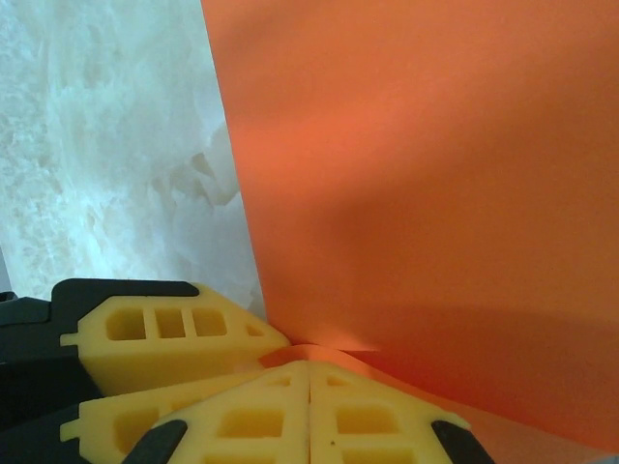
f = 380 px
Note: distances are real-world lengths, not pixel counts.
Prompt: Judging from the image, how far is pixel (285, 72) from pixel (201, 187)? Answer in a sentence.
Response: Going straight from pixel (285, 72) to pixel (201, 187) covers 0.065 metres.

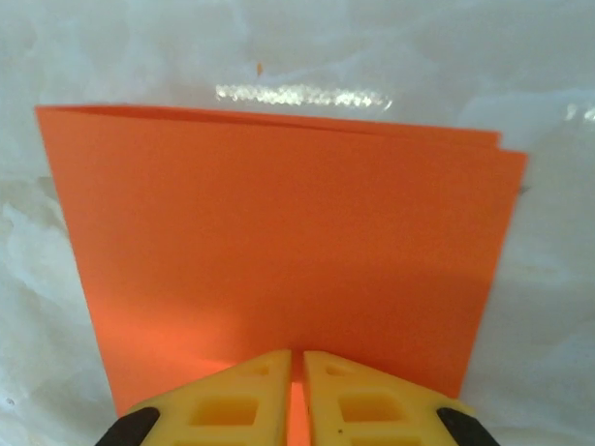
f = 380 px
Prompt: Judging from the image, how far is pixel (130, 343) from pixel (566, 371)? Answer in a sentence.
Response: Going straight from pixel (130, 343) to pixel (566, 371) covers 0.110 metres.

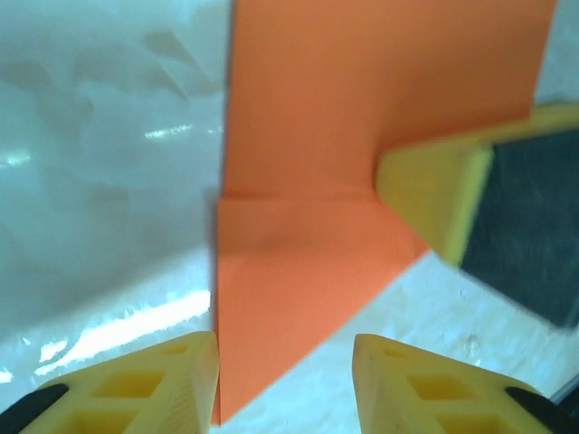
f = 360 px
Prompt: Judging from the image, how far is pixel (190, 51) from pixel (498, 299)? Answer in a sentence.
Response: Going straight from pixel (190, 51) to pixel (498, 299) covers 0.221 metres.

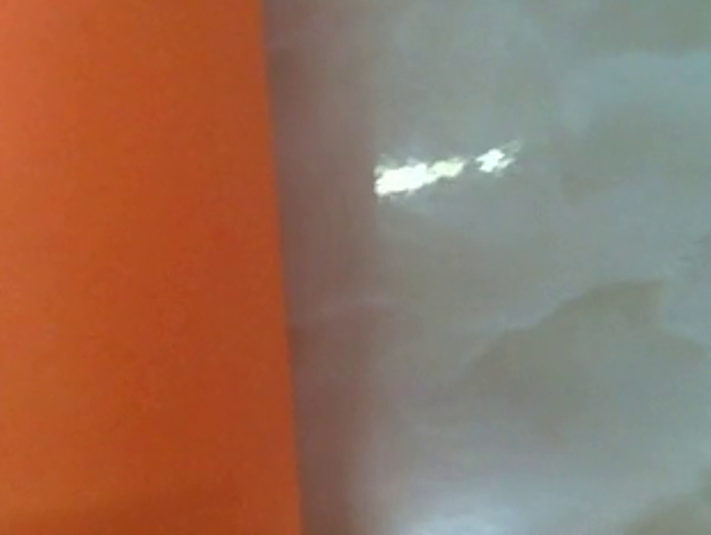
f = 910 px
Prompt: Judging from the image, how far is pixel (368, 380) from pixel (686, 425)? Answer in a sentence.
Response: Going straight from pixel (368, 380) to pixel (686, 425) covers 0.033 metres.

